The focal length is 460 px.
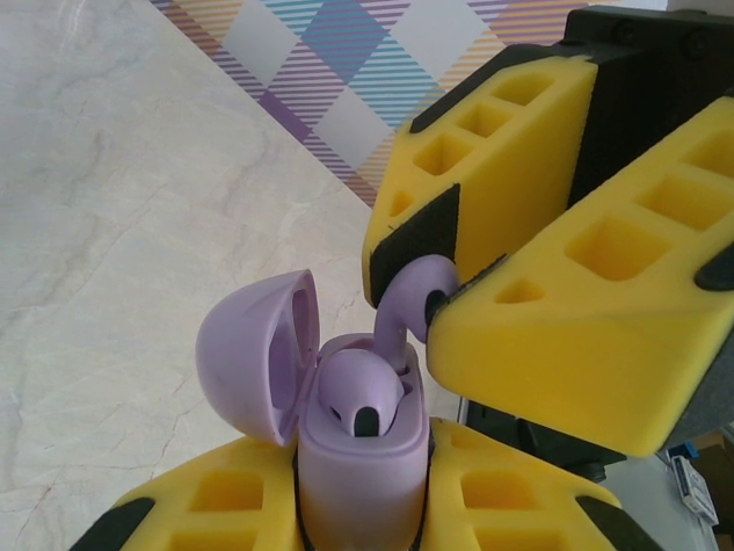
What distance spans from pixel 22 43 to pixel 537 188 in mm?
500

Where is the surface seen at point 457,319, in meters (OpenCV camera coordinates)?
(0.013, 0.006, 0.066)

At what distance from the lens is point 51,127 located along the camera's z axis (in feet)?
1.230

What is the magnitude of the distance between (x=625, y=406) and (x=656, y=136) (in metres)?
0.074

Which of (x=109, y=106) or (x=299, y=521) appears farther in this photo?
(x=109, y=106)

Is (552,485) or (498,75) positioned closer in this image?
(552,485)

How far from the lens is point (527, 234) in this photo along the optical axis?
0.342ft

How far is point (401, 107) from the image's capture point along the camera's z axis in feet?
2.070

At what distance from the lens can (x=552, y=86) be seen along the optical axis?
93 millimetres

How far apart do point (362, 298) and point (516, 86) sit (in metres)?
0.424

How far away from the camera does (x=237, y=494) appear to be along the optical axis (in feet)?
0.223

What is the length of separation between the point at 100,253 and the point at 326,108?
1.365ft

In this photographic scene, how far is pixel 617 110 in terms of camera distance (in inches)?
4.01

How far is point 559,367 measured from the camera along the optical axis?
64mm

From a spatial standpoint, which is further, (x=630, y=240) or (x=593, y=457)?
(x=593, y=457)

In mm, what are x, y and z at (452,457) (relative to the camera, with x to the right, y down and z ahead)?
(13, 28, 71)

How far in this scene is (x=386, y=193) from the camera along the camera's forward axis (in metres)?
0.090
